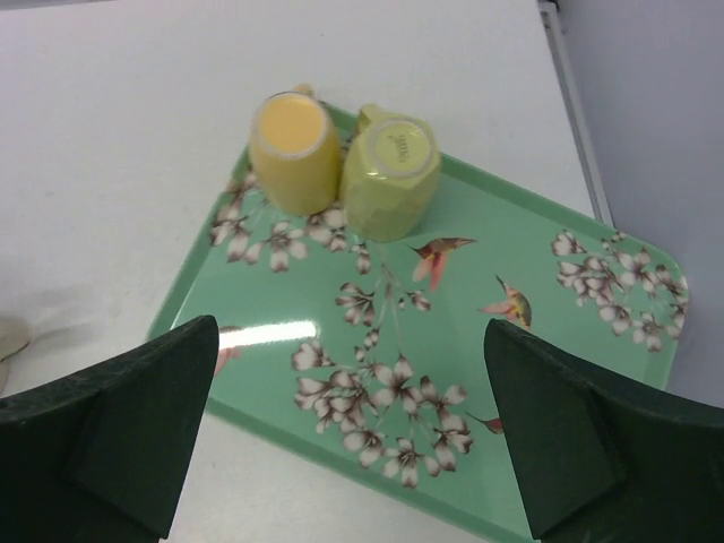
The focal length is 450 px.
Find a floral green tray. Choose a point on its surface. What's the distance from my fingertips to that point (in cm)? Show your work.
Where the fingertips would meet: pixel (350, 326), depth ≈ 14.9 cm
Floral green tray: pixel (351, 355), depth ≈ 40.6 cm
Forward = object depth − fingertip depth = 40.6 − 14.9 = 25.7 cm
Right of the fingertips ≈ -0.5 cm
Down from the fingertips ≈ 5.9 cm
Distance = √(forward² + right² + down²) = √(25.7² + (-0.5)² + 5.9²) = 26.4 cm
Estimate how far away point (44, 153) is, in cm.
42.7
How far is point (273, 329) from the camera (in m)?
0.41
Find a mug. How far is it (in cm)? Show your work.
Location: (393, 163)
Edges: (345, 164), (434, 190)
Span in the image = √((434 − 345)² + (190 − 164)²) = 93 px
Actual span ≈ 7.1 cm
Depth = focal length × actual span / span in the image = 450 × 7.1 / 93 = 34.4 cm
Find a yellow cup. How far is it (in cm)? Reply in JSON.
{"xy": [295, 155], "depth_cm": 33.1}
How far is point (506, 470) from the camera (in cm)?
39.5
